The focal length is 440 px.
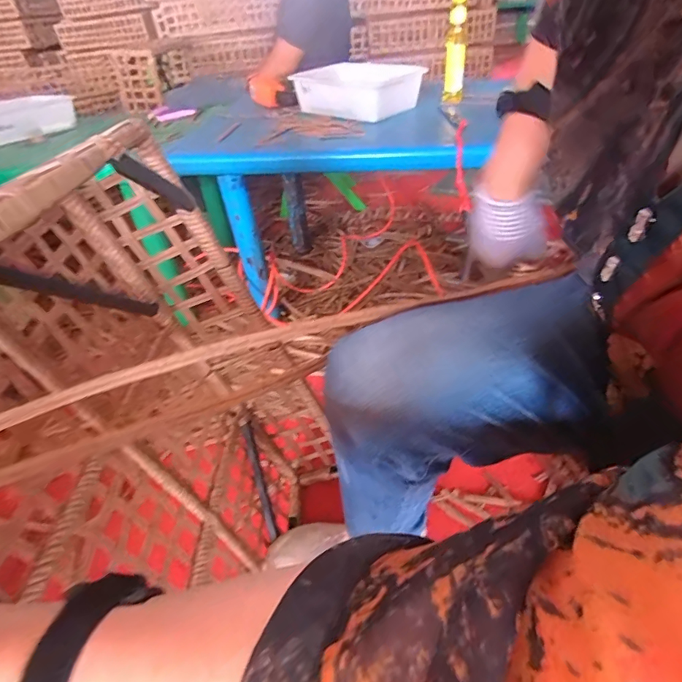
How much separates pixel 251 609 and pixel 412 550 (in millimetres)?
64

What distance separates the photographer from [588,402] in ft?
1.25

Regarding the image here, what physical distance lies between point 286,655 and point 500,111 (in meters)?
0.97

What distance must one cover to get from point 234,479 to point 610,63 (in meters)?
0.66

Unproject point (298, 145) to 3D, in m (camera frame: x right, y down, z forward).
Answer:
(-0.087, -0.397, 0.904)

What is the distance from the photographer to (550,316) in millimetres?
380

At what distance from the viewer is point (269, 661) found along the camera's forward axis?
0.467 feet

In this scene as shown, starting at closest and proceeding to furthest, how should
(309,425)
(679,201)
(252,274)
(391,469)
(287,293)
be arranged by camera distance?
(679,201) < (391,469) < (309,425) < (252,274) < (287,293)

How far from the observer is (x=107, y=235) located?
1.782 ft

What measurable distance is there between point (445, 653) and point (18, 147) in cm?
146.1

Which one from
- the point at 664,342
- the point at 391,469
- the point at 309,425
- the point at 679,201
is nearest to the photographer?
the point at 679,201

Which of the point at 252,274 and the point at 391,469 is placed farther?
the point at 252,274

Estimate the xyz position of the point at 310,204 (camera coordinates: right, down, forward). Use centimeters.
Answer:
(-14.0, -63.0, 205.9)

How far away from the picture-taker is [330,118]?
1.00 metres

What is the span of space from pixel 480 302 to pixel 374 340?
0.12 metres

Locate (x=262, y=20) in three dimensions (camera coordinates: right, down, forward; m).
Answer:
(-0.374, -1.527, 2.117)

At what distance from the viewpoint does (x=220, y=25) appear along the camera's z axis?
2.11 metres

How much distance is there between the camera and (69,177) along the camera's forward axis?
1.101 feet

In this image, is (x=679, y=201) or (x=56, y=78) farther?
(x=56, y=78)

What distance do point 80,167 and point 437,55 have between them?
8.352ft

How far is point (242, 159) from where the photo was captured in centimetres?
89.6

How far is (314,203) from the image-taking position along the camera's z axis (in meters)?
2.08

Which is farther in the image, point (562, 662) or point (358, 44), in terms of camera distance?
point (358, 44)
